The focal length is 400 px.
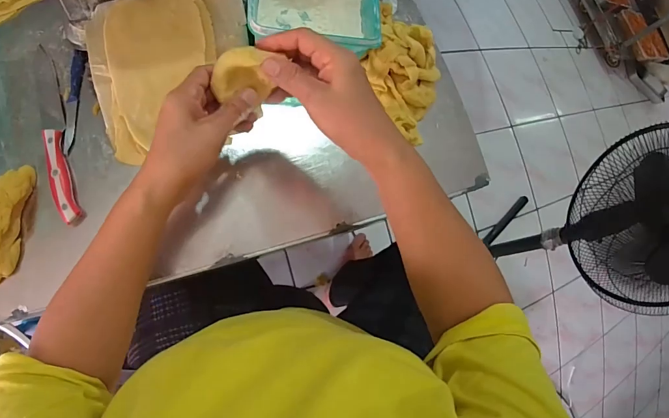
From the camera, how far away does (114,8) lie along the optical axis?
1.126 ft

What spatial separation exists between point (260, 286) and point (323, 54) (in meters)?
0.370

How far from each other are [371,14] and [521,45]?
135.6cm

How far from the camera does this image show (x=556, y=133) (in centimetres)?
139.6

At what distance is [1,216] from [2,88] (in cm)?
18.6

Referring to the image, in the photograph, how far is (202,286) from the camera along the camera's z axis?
48.3 cm

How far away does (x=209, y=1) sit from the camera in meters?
0.377

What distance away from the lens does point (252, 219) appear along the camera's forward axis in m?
0.424

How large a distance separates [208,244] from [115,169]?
13.3cm

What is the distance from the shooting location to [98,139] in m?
0.385

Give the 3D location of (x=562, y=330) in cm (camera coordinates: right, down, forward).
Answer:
(88.8, 43.2, 128.6)

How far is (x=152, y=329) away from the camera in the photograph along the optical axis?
454 millimetres

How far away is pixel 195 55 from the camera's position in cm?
37.4

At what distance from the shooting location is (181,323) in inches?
18.05

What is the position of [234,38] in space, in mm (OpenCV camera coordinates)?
(-100, -186, 395)

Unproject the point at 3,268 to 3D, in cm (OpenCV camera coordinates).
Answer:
(-35.0, 6.4, 31.9)

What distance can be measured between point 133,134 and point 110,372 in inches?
9.59

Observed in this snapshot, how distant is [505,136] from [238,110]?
1.255m
